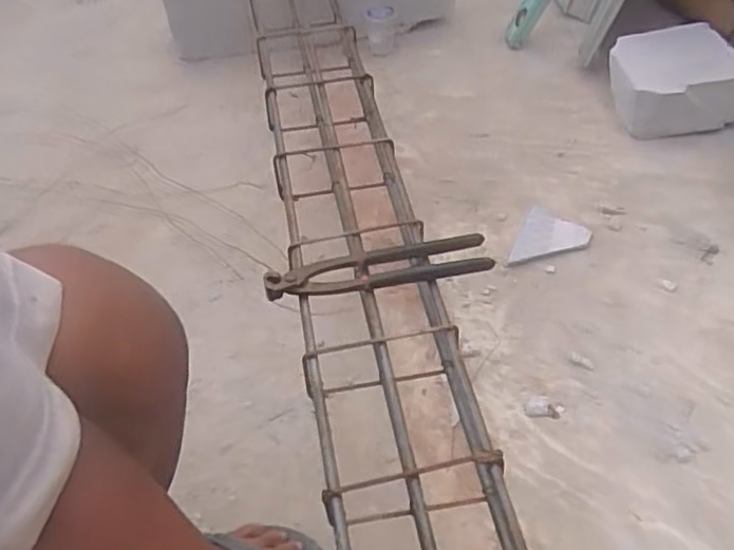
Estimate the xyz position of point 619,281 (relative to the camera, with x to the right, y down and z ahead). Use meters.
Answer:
(0.401, 0.010, 1.067)

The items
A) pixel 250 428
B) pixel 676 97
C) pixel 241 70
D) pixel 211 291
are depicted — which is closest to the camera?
pixel 250 428

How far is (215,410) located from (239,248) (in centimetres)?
32.3

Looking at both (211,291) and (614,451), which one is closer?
(614,451)

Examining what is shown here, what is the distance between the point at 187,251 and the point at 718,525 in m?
0.863

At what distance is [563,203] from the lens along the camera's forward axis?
118.5cm

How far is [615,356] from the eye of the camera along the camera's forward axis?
966mm

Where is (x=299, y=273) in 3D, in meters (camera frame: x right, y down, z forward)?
(-0.067, -0.001, 0.686)

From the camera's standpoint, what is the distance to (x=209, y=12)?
151.7cm

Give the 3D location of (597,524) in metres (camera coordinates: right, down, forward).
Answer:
(0.274, 0.297, 0.804)

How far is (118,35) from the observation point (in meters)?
1.874

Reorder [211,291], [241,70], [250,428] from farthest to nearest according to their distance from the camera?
[241,70] > [211,291] > [250,428]

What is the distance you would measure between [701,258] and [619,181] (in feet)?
0.685

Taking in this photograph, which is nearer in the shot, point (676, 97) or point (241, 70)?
point (676, 97)

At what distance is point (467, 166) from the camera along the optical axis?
1290 millimetres

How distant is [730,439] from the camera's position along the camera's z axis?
0.865 metres

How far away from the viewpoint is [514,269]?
107.8 cm

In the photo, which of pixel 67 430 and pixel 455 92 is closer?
pixel 67 430

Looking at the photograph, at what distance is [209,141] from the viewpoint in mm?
1381

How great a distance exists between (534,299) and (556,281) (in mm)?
57

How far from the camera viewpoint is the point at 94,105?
1461 millimetres

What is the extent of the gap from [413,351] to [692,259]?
1.620 ft

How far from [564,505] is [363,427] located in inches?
10.50
